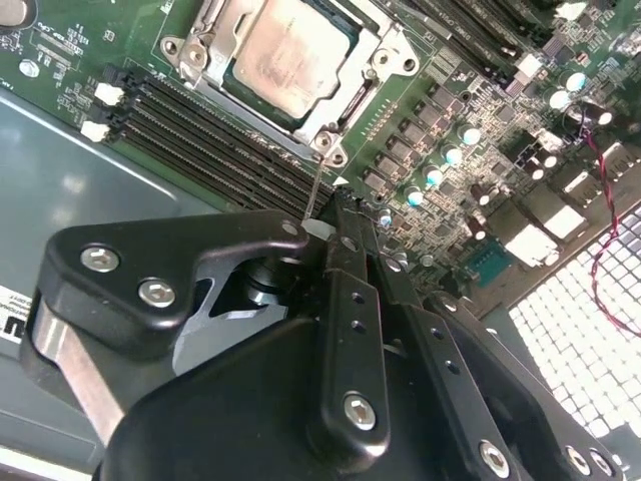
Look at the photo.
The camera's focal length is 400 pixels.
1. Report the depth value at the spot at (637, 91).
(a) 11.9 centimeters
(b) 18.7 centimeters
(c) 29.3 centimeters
b
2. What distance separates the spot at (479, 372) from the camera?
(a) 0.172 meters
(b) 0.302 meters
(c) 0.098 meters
c
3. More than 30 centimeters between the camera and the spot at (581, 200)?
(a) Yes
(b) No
b
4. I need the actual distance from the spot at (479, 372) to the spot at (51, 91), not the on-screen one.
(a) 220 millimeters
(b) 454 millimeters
a
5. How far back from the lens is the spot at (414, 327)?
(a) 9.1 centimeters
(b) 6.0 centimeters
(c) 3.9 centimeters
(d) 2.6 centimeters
a
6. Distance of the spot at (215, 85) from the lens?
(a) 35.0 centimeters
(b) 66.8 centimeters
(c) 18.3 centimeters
c
